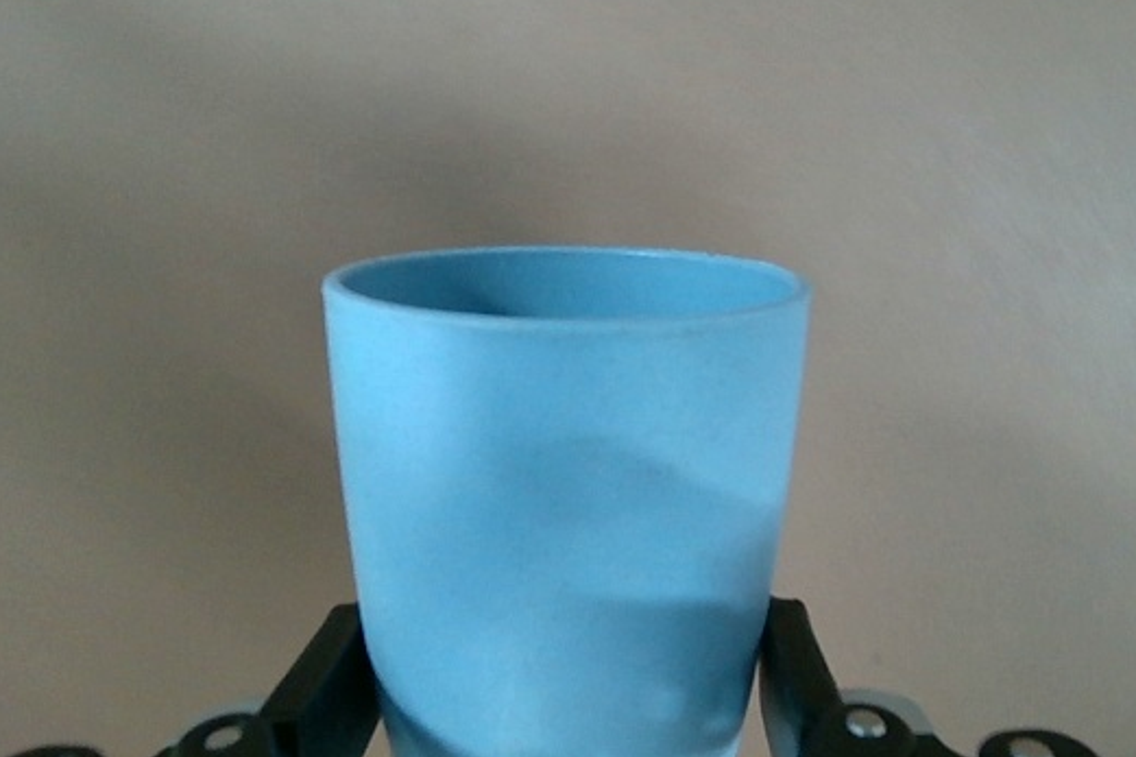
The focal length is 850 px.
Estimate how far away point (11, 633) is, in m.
0.46
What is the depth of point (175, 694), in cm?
44.4
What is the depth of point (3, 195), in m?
0.42
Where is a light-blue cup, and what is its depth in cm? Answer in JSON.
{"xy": [563, 419], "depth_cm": 10.5}
